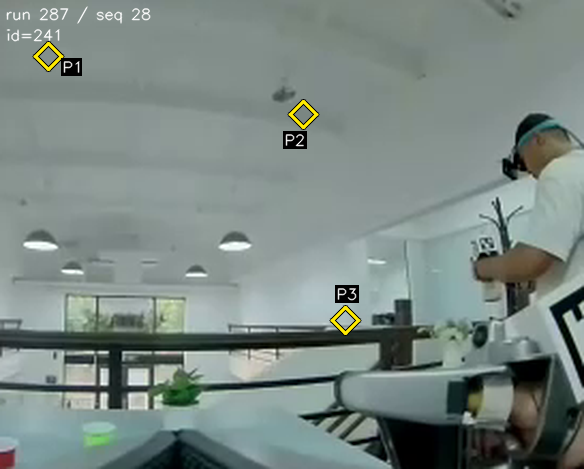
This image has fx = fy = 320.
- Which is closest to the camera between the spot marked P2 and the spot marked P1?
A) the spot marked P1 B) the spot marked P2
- A)
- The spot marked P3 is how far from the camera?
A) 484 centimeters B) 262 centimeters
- A)
